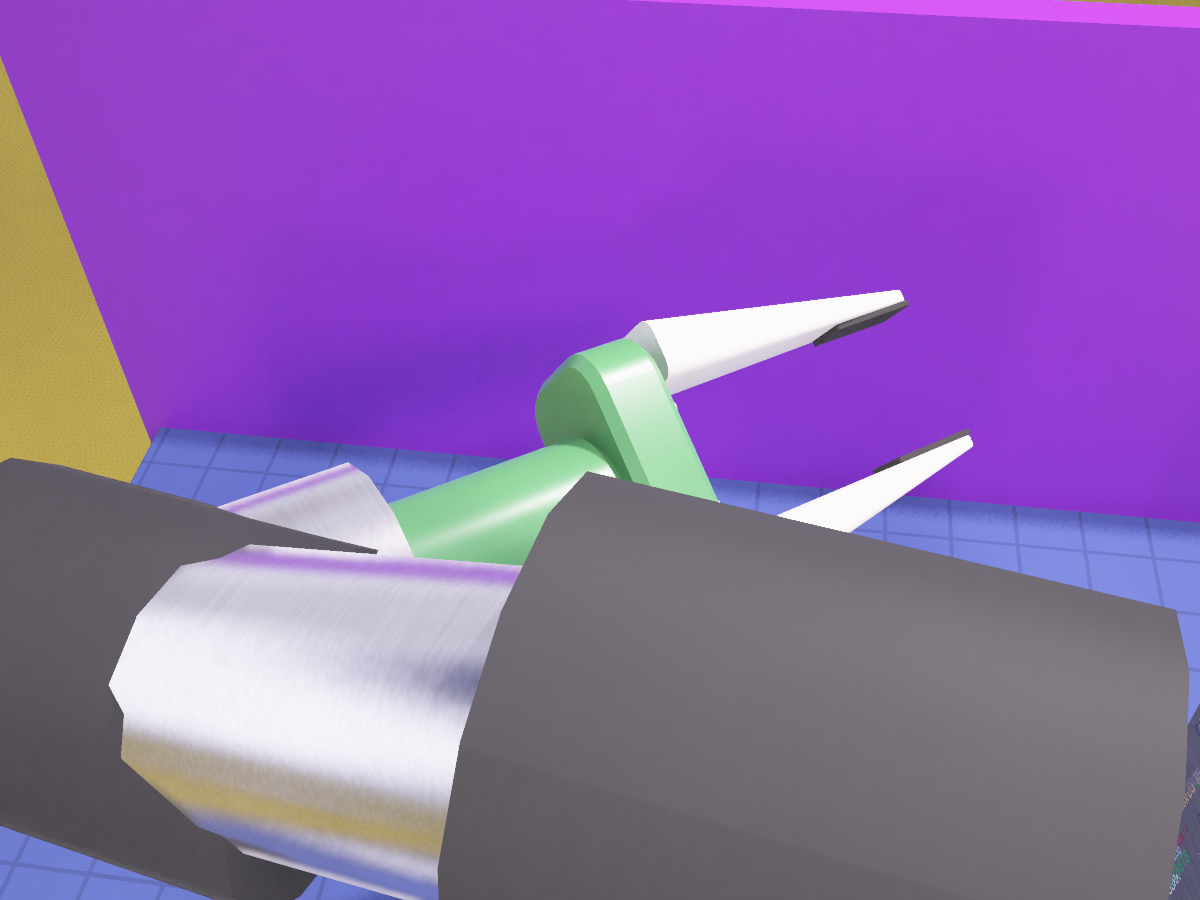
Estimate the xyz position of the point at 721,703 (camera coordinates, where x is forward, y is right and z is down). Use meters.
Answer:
(0.202, 0.019, 0.040)

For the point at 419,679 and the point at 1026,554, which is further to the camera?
the point at 1026,554

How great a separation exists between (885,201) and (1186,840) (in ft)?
1.102

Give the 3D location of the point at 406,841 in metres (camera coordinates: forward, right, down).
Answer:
(0.254, -0.038, 0.077)

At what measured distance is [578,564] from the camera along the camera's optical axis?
21.9 centimetres

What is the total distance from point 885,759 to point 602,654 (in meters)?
0.047

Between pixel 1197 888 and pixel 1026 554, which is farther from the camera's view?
pixel 1026 554

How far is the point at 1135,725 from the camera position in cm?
19.5

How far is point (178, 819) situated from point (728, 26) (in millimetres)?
455

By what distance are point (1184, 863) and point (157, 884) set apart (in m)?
0.483

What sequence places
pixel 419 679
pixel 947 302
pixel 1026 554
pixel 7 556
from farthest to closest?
pixel 1026 554, pixel 947 302, pixel 7 556, pixel 419 679

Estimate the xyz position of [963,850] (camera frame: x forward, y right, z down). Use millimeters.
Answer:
(190, 53, 59)

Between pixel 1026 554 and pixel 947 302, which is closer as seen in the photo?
pixel 947 302

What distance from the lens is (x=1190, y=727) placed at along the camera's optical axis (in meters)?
0.509

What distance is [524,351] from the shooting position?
0.787 m

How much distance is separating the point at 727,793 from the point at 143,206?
2.130ft

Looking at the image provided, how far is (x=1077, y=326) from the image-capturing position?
713 mm

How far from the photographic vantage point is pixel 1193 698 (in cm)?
71.9

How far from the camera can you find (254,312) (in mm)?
797

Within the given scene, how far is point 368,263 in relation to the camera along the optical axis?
75.5 cm

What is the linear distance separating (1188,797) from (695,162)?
377 millimetres

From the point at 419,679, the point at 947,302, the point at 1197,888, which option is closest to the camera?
the point at 419,679

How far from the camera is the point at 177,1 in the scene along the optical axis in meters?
0.650
